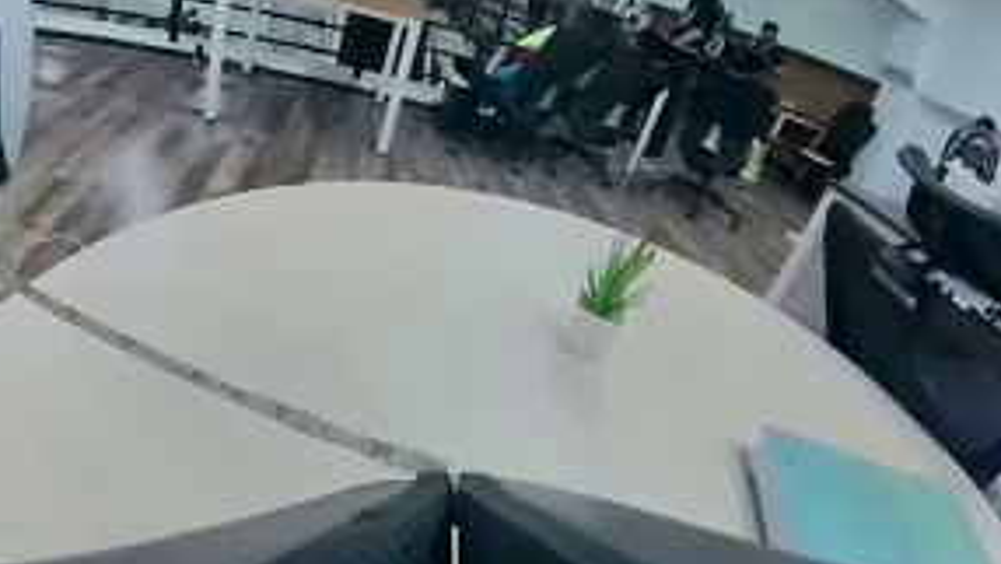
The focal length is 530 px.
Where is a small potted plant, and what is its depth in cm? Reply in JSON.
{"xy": [621, 285], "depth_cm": 46.7}
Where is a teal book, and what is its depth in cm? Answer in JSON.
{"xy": [838, 509], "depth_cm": 33.3}
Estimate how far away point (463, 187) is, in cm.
269.1
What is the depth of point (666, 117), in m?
3.550
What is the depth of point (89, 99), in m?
2.363
